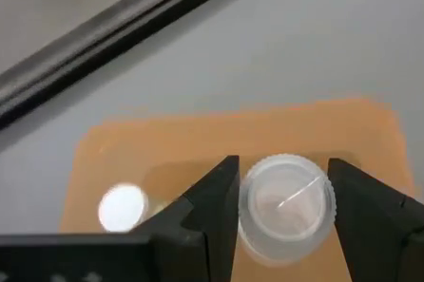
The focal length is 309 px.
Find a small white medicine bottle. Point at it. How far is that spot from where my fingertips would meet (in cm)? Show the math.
Where the fingertips would meet: pixel (285, 171), depth ≈ 11.0 cm
Small white medicine bottle: pixel (284, 211), depth ≈ 10.0 cm
Ahead = object depth - fingertip depth = 10.0 - 11.0 = -1.0 cm
Right of the fingertips ≈ -0.2 cm
Down from the fingertips ≈ 1.2 cm
Total distance = √(ahead² + right² + down²) = √((-1.0)² + (-0.2)² + 1.2²) = 1.6 cm
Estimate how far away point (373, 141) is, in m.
0.231
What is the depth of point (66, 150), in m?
0.262
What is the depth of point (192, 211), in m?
0.066
